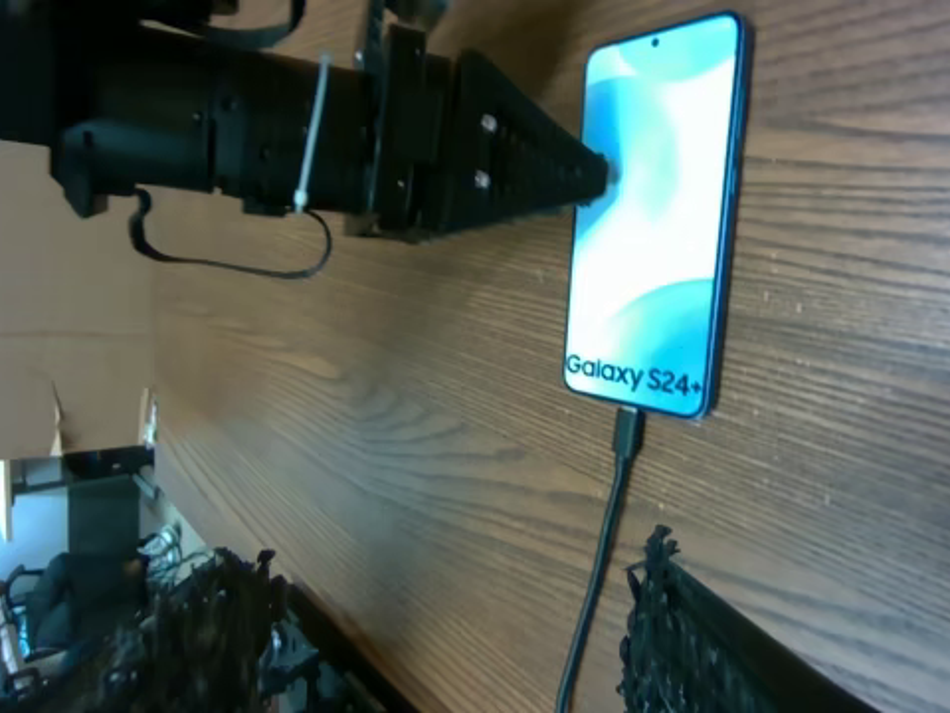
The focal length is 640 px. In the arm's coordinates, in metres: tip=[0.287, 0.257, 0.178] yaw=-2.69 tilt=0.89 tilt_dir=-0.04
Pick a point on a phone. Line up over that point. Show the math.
Phone: pixel (665, 78)
Going straight down, the gripper lands at: (860, 437)
Gap right in the picture: about -0.073 m
Gap up in the picture: about 0.139 m
Picture right, in the arm's axes = (cos(yaw), sin(yaw)) = (cos(-2.69), sin(-2.69)) = (-0.900, -0.436)
Picture up, in the arm's axes = (-sin(yaw), cos(yaw)) = (0.436, -0.900)
Move = gap right * picture right + gap up * picture up = -0.073 * (-0.900, -0.436) + 0.139 * (0.436, -0.900) = (0.126, -0.093) m
Goal = tip + move = (0.287, 0.257) + (0.126, -0.093) = (0.413, 0.164) m
Length of the move = sqrt(0.126^2 + (-0.093)^2) = 0.157 m
Lined up already (within 0.02 m)? 0.157 >= 0.02, so no
